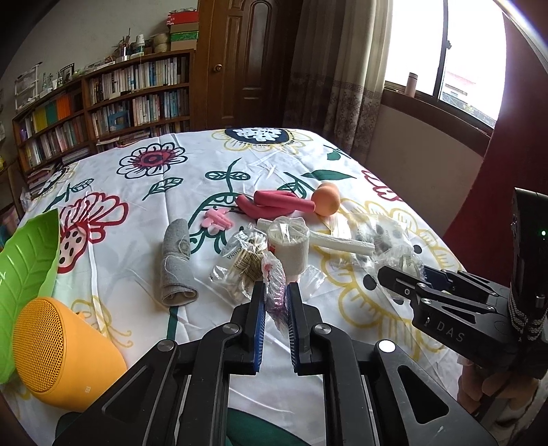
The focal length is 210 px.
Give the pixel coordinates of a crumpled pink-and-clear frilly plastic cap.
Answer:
(273, 281)

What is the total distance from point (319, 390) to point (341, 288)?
103 millimetres

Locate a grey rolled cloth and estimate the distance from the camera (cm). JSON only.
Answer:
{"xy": [176, 264], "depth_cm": 16.8}

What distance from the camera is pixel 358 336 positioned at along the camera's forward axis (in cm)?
16.2

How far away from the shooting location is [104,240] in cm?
19.6

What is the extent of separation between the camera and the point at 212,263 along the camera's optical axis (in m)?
0.200

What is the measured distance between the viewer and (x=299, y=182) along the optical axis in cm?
33.0

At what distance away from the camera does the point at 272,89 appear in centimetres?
154.7

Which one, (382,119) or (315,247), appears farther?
(382,119)

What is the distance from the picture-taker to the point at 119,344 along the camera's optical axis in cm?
12.3

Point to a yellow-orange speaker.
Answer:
(58, 353)

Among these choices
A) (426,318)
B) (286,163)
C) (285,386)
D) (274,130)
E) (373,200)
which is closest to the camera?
(426,318)

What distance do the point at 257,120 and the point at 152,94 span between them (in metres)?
0.939

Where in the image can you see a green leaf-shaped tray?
(27,261)

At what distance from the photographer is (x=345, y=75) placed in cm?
103.1

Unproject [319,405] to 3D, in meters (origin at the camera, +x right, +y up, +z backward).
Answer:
(0.033, -0.130, -0.117)

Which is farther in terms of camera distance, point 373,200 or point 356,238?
point 373,200

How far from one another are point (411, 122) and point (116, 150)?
1.333 metres

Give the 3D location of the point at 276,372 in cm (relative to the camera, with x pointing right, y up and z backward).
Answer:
(0.1, -10.7, -13.5)

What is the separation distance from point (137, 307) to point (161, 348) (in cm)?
12.4

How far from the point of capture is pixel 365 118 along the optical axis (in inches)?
43.54
